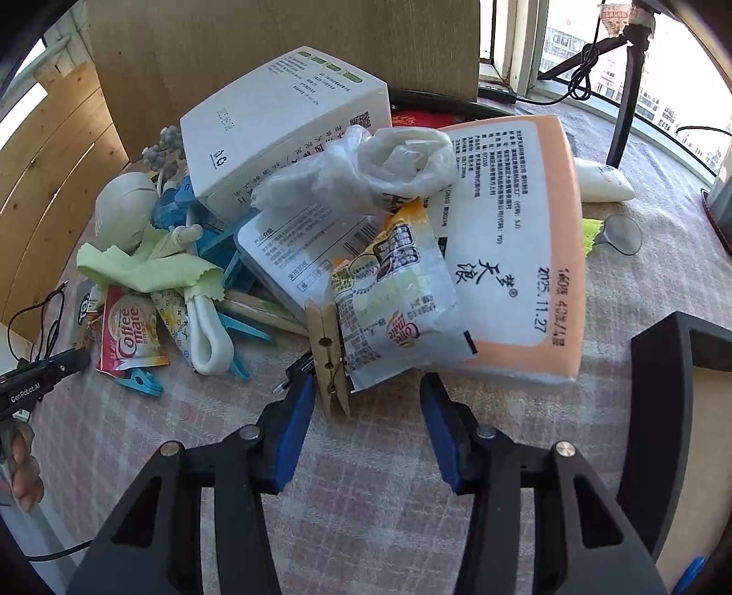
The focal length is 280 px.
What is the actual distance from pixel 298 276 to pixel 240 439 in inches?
2.75

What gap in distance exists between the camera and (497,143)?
8.2 centimetres

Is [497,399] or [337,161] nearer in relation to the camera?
[337,161]

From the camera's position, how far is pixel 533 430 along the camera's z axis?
10.7 cm

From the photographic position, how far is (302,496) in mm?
109

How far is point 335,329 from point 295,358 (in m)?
0.05

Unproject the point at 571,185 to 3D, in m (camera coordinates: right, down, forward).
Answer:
(0.065, -0.038, 0.066)

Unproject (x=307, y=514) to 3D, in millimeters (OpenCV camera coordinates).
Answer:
(-28, 101, 105)

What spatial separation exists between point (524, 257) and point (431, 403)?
6.0 cm

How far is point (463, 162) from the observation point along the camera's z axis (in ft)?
0.29

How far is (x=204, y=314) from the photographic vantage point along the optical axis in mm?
122

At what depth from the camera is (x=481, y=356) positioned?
73 millimetres

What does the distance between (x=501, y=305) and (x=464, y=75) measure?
22.2cm

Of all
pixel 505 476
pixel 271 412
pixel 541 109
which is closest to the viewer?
pixel 505 476

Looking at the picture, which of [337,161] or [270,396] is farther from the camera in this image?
[270,396]

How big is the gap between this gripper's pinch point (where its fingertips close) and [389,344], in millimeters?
49

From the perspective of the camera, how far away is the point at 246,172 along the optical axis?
0.378 feet

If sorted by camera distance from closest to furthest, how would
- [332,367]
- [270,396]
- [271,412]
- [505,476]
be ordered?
[505,476] → [271,412] → [332,367] → [270,396]

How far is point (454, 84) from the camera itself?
17.9cm

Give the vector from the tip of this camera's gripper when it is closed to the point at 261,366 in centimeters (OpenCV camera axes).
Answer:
(-5.7, -0.4, 1.0)

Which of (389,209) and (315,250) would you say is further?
(315,250)

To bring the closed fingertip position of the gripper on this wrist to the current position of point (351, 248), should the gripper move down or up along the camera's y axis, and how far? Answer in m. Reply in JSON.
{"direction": "up", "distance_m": 0.060}

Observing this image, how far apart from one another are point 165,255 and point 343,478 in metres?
0.16

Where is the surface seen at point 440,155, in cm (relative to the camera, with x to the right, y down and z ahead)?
(2.6, -5.1, 8.5)

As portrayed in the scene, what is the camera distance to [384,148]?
9.1cm

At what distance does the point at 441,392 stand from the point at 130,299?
0.20 metres

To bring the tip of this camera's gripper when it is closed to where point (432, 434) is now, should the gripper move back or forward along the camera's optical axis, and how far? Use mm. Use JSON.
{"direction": "back", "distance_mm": 36}
